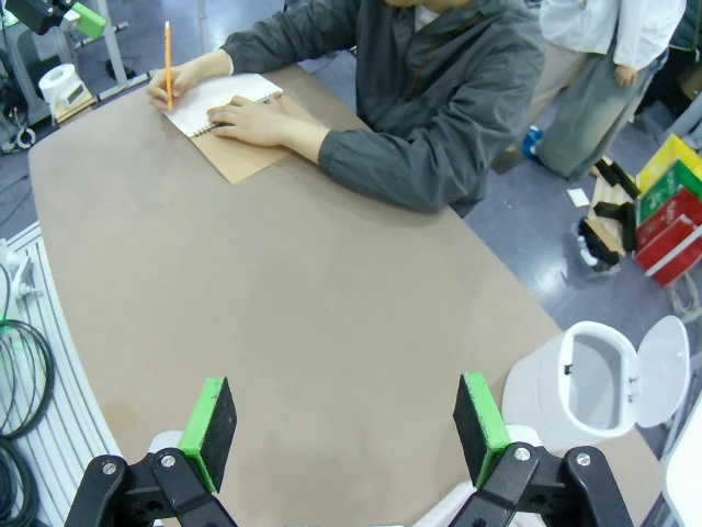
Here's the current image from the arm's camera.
the white bin @ 543,395 z-depth = 1.3 ft.
depth at the spot at 434,479 = 1.4 ft.
measured depth of the spot at 530,149 = 6.8 ft.
depth to the spot at 521,176 = 6.6 ft.
closer: the spot at 256,458 or the spot at 588,208 = The spot at 256,458.
